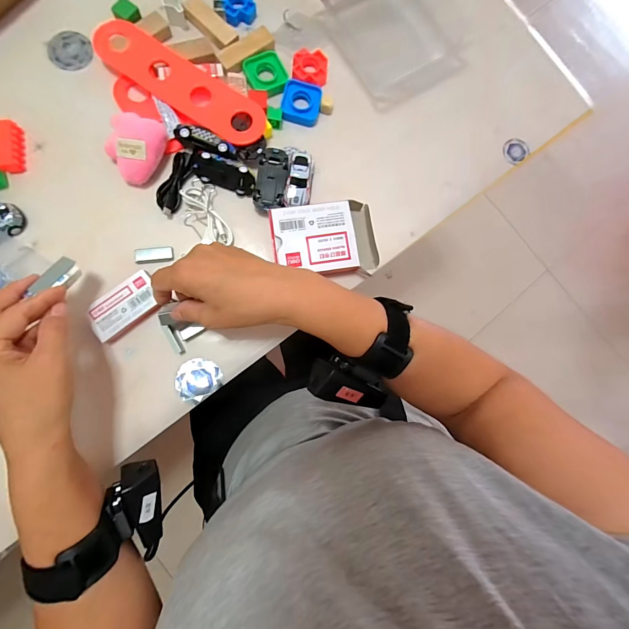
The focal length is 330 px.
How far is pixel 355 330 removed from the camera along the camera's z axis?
254 millimetres

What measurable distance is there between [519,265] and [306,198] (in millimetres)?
1269

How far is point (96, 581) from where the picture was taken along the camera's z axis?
0.799 feet

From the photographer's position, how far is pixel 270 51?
1.136 feet

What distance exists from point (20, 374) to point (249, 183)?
0.815 feet

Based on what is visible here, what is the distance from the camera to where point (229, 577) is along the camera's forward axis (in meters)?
0.216

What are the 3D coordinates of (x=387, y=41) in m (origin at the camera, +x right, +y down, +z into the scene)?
(0.085, -0.324, 0.376)

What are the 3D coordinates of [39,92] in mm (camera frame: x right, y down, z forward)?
(-291, -235, 319)

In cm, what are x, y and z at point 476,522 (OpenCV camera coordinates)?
(8.8, 11.3, 18.9)

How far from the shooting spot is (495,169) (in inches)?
15.65

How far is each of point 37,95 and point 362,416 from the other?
1.649 feet

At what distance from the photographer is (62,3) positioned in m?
0.327

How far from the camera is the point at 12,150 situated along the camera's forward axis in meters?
0.296

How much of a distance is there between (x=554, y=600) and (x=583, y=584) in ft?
0.051

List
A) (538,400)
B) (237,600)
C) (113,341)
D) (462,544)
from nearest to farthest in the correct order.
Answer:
1. (462,544)
2. (237,600)
3. (538,400)
4. (113,341)

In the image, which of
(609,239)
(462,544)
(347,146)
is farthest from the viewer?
(609,239)

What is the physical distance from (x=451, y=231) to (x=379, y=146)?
3.681 feet

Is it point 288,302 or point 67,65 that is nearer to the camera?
point 288,302

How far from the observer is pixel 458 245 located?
1.400m

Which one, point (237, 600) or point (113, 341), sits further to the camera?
point (113, 341)

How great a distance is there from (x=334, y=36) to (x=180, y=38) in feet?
0.574

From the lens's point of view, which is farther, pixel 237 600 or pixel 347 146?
pixel 347 146

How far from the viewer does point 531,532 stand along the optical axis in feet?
0.595
